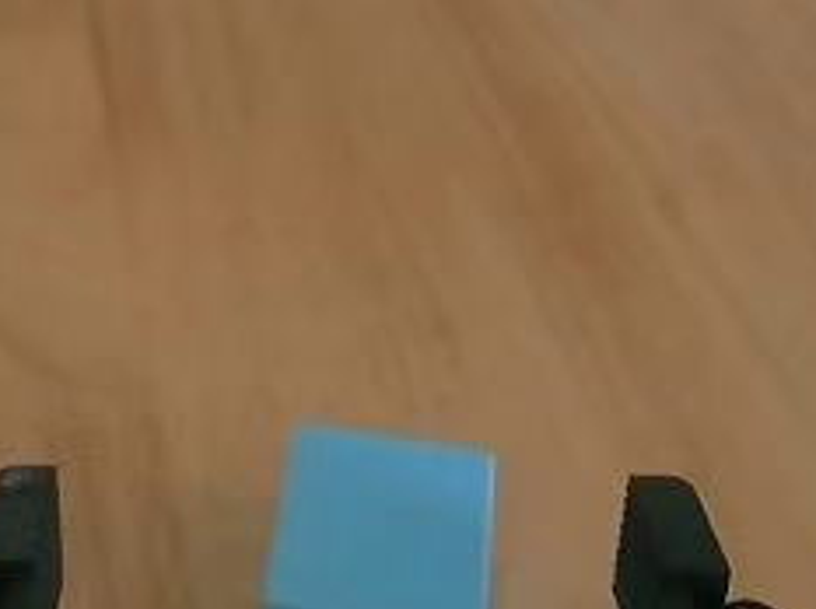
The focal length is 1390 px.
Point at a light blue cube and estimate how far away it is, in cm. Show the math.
Location: (379, 568)
Endpoints: (272, 563), (487, 597)
Apparent size = √((487 − 272)² + (597 − 563)²) = 218 px
Physical size ≈ 2.9 cm
Distance from the camera = focal length × physical size / apparent size = 1390 × 2.9 / 218 = 18.5 cm
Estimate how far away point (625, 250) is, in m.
0.27
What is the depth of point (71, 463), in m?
0.23
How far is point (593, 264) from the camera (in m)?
0.27
